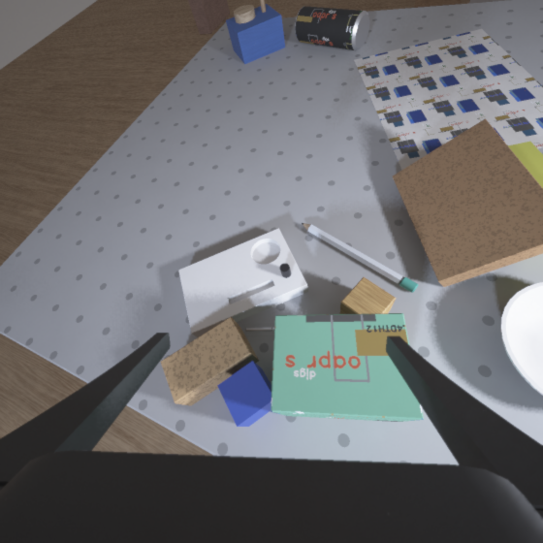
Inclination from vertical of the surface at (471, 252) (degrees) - 57 deg
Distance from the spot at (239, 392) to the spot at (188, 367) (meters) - 0.053 meters
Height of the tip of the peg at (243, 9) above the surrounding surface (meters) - 0.014 meters
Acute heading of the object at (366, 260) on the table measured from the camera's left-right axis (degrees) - 43 deg
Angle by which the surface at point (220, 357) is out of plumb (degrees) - 90 deg
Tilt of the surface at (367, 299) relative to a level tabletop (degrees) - 0 deg
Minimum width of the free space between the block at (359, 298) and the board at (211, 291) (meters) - 0.040 meters
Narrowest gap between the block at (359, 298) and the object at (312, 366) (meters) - 0.004 meters
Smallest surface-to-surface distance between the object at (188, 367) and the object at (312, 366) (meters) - 0.027 meters
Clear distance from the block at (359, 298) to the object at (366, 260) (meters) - 0.026 meters
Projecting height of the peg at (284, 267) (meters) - 0.013 meters
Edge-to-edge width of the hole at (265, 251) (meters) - 0.034 meters
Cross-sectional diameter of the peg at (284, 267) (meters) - 0.010 meters
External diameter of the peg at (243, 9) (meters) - 0.041 meters
